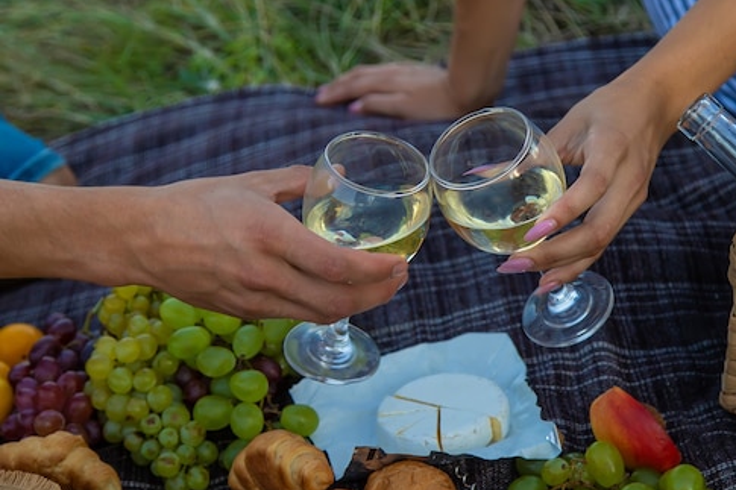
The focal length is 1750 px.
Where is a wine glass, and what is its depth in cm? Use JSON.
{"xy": [360, 219], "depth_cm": 114.5}
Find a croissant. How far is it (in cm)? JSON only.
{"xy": [279, 468], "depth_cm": 121.2}
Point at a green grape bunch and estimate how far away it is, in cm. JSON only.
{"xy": [187, 386], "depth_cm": 130.0}
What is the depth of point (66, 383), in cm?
132.1
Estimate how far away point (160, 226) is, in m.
1.148
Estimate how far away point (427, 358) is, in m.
1.370
